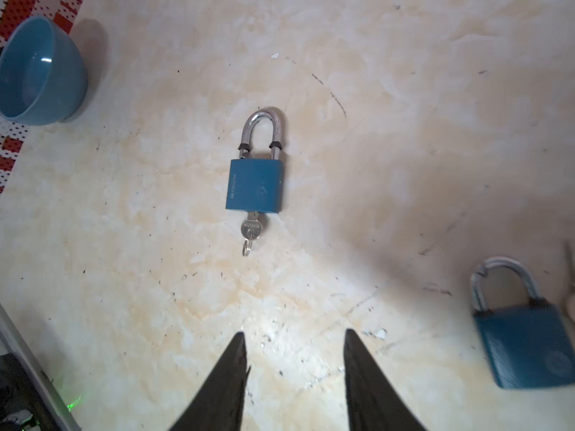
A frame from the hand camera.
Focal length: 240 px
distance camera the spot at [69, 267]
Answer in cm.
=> about 28.1cm
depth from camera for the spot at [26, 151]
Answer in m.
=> about 0.338m
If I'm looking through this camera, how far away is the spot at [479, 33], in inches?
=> about 6.1in
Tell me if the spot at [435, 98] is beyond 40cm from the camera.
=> no
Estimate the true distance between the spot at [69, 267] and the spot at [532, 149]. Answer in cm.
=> about 42.9cm
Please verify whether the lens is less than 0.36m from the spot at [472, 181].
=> yes
